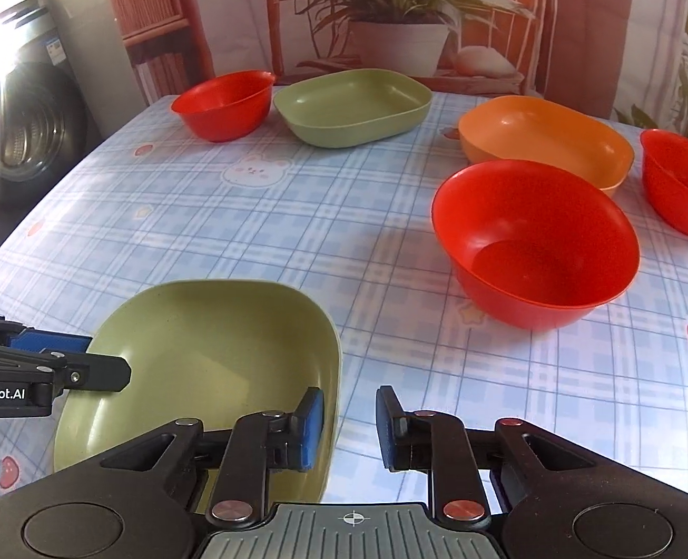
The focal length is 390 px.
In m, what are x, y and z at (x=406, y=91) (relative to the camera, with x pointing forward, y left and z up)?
(0.388, -0.067, 0.203)

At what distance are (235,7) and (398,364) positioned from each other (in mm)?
609

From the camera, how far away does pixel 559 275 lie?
221 mm

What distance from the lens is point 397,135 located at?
362 millimetres

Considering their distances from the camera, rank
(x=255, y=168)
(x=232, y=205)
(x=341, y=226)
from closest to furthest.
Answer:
(x=341, y=226)
(x=232, y=205)
(x=255, y=168)

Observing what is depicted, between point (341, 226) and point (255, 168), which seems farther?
point (255, 168)

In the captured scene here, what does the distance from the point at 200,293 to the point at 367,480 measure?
12.5 centimetres

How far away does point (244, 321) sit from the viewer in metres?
0.195

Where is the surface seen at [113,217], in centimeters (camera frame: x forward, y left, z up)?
(33.6, 22.5, 6.3)

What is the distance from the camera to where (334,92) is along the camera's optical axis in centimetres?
41.5

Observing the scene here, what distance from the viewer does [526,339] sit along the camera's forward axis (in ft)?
0.662

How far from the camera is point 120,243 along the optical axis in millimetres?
306

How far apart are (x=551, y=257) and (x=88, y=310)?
33.6 centimetres

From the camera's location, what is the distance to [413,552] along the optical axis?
0.045 metres

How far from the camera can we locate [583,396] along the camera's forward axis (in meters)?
0.174

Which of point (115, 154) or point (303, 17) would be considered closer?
point (115, 154)

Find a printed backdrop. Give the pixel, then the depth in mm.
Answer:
(399, 3), 451 mm

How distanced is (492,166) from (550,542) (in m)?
0.221

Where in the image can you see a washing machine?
(15, 130)
